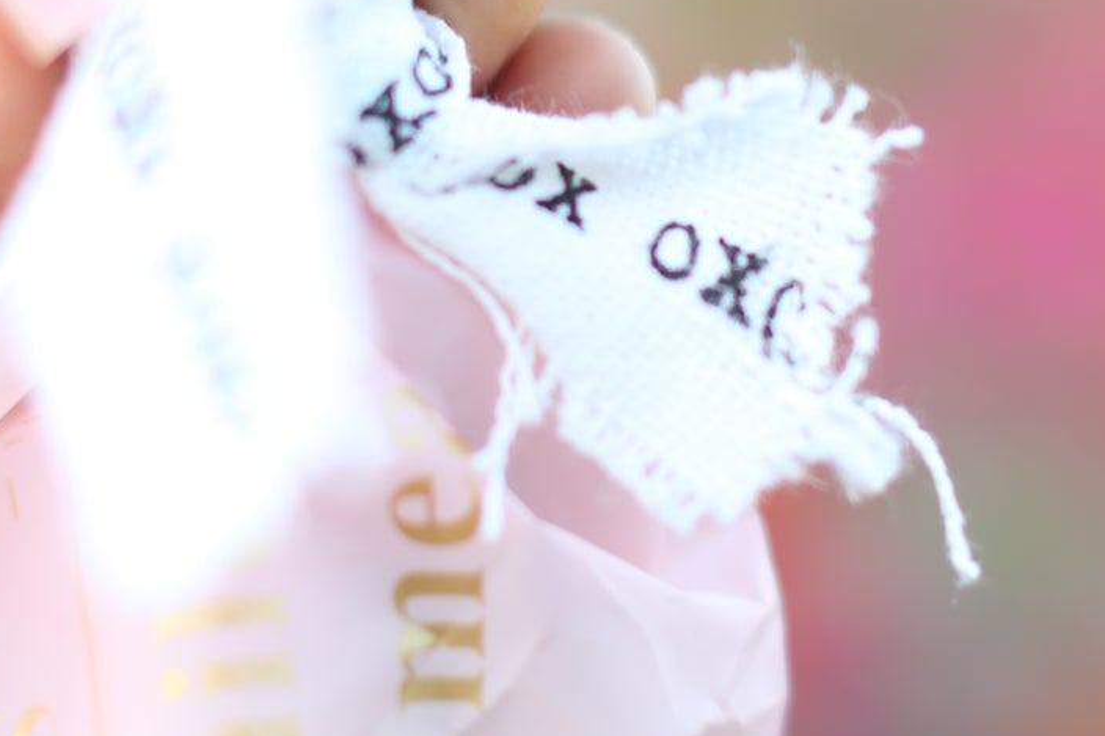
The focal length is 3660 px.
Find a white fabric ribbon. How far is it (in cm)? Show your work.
Location: (496, 198)
Edges: (21, 212), (864, 306)
Span in pixels = √((864 − 21)² + (306 − 212)²) = 848 px
Physical span ≈ 6.5 cm
Depth = focal length × physical span / span in pixels = 3660 × 6.5 / 848 = 28.1 cm
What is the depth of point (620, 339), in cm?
28.7
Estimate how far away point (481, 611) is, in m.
0.292
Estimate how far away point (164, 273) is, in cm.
25.2
